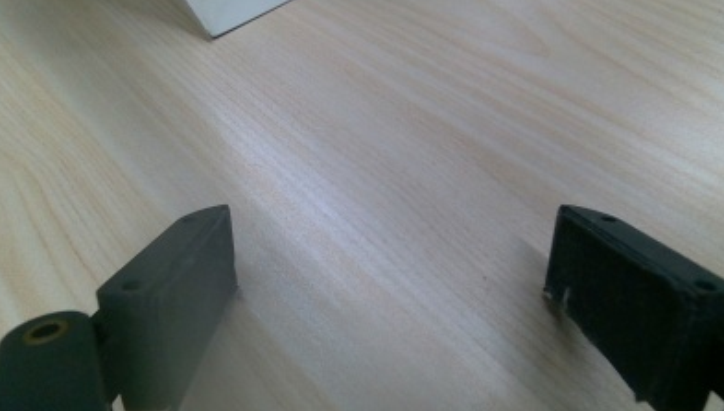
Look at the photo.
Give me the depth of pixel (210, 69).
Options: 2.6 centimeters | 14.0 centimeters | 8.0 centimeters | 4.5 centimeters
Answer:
14.0 centimeters
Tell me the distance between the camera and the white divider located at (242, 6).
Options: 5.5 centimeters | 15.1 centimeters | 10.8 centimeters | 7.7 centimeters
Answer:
15.1 centimeters
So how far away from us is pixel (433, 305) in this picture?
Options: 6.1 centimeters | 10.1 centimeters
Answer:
10.1 centimeters
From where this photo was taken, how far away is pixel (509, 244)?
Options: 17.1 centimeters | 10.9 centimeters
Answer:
10.9 centimeters
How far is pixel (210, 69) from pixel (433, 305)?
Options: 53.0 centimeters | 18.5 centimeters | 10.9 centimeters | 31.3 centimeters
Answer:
10.9 centimeters
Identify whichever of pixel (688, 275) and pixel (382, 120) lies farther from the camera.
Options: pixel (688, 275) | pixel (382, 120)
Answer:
pixel (382, 120)
